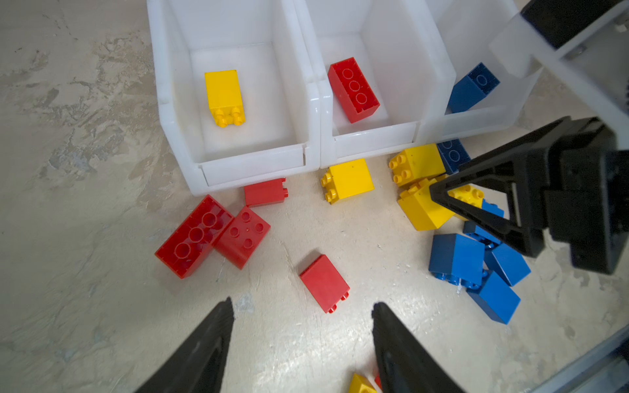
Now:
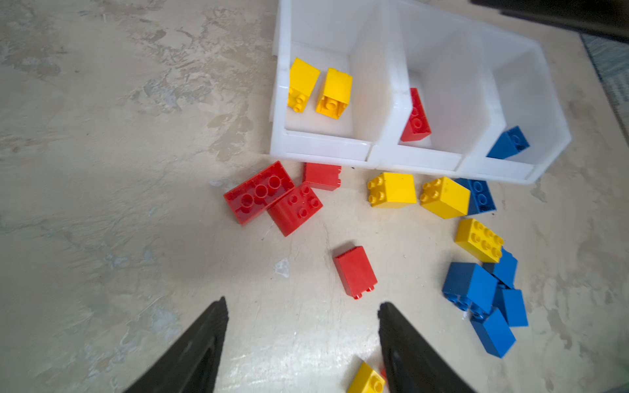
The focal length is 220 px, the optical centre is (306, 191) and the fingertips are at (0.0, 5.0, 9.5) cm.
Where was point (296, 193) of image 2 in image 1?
[236, 223]
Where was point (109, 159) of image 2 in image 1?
[32, 251]
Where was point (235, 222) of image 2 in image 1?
[177, 276]
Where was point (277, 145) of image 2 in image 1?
[194, 183]
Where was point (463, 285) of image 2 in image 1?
[447, 261]
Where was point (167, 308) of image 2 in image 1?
[131, 385]
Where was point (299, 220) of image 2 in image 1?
[247, 251]
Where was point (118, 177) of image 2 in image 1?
[46, 266]
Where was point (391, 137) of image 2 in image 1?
[323, 131]
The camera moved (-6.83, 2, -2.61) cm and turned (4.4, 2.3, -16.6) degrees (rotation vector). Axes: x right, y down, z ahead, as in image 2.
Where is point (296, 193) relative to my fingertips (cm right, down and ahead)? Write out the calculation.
Match in image 1: (236, 223)
Lens distortion: small
With the camera's turn undone = (236, 223) rotated by (-4.4, -2.3, 16.6) degrees = (217, 218)
Parallax in x = 217 - 296 = -79 px
Pixels from centre = 217 - 306 = -89 px
Depth = (focal length * move right - pixels from centre * move ahead) / parallax = (220 * (-6.83) - (-89) * (-2.61)) / (-79) = (-1502.6 - 232.29) / (-79) = -1734.89 / (-79) = 22.0 cm
Right of the camera = (x - centre x) * depth / focal length = (296 - 306) * 22.0 / 220 = -1.0 cm
Down from the camera = (y - centre y) * depth / focal length = (193 - 191) * 22.0 / 220 = 0.2 cm
Offset = (right, down, depth) - fingertips = (-1.0, 0.2, 22.0) - (0.0, 5.0, 9.5) = (-1.0, -4.8, 12.5) cm
Would the fingertips close on that exact spot? no
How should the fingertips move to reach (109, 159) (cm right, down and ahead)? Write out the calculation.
Match in image 1: (32, 251)
Lens distortion: small
With the camera's turn undone = (32, 251) rotated by (-4.4, -2.3, 16.6) degrees = (-4, 185)
Parallax in x = -4 - 109 = -113 px
Pixels from centre = -4 - 306 = -310 px
Depth = (focal length * move right - pixels from centre * move ahead) / parallax = (220 * (-6.83) - (-310) * (-2.61)) / (-113) = (-1502.6 - 809.1) / (-113) = -2311.7 / (-113) = 20.5 cm
Right of the camera ≈ -18.3 cm
Down from the camera ≈ -2.8 cm
Offset = (right, down, depth) - fingertips = (-18.3, -2.8, 20.5) - (0.0, 5.0, 9.5) = (-18.3, -7.8, 11.0) cm
Would the fingertips close on that exact spot? no
